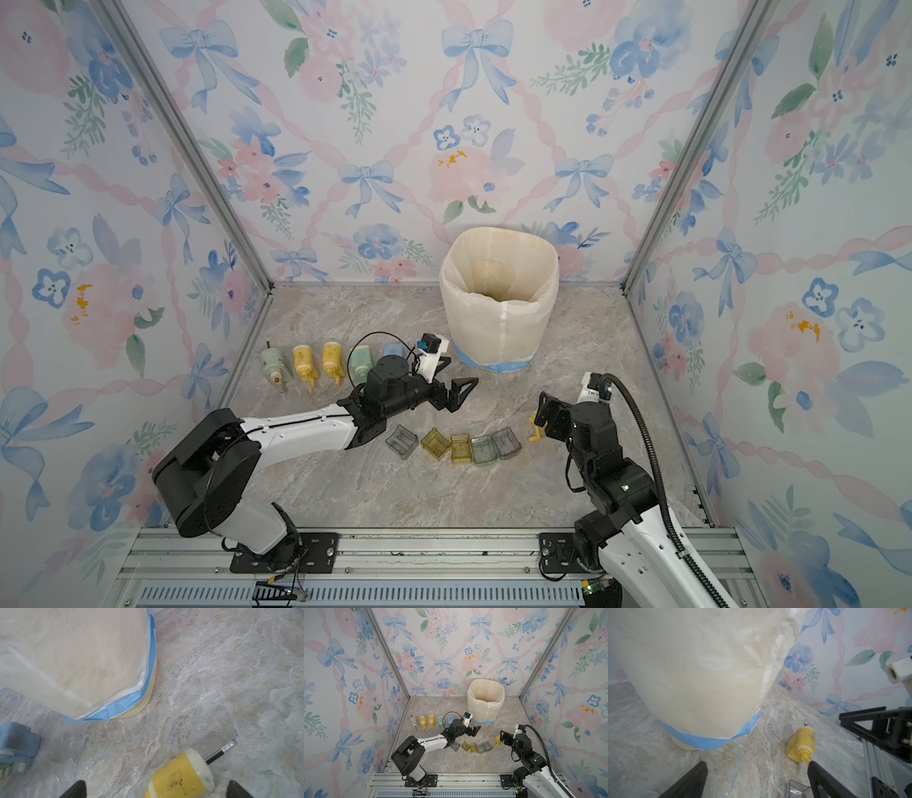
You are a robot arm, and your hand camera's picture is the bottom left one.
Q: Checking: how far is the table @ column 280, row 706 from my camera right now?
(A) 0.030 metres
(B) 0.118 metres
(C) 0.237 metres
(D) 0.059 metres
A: C
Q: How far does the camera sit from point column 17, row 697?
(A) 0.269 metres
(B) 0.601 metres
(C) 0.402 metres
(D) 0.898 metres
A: B
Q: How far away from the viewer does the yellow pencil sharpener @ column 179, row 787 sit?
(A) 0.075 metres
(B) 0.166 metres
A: B
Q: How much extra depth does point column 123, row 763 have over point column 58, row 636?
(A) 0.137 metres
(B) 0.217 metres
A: A
